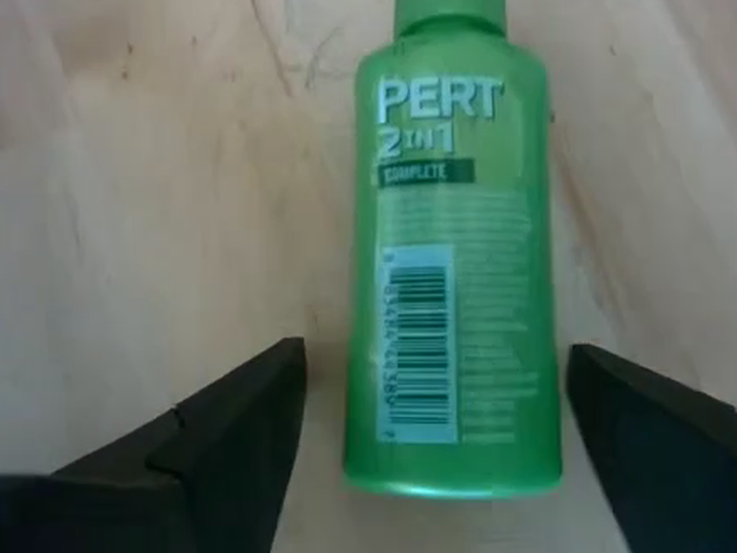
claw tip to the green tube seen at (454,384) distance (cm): 2.5
